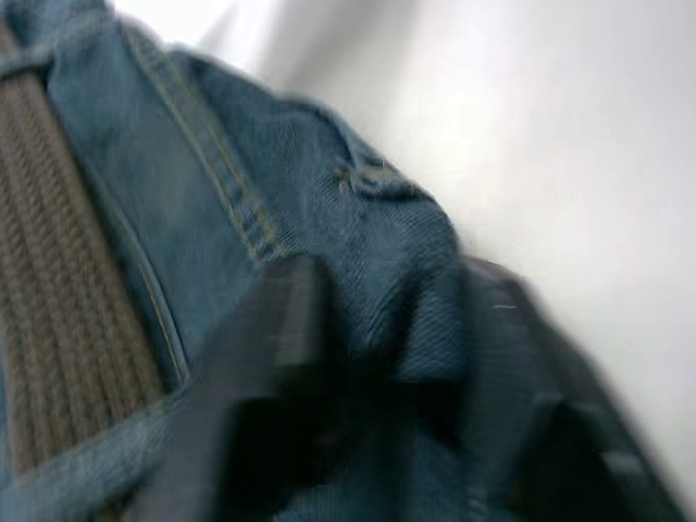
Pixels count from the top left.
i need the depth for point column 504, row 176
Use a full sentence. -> In camera coordinates, point column 504, row 176 has a depth of 0.098m.
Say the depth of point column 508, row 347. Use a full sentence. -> Point column 508, row 347 has a depth from the camera of 0.061m.
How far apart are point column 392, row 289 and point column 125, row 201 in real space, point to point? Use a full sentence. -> The estimated distance from point column 125, row 201 to point column 392, row 289 is 0.087m.
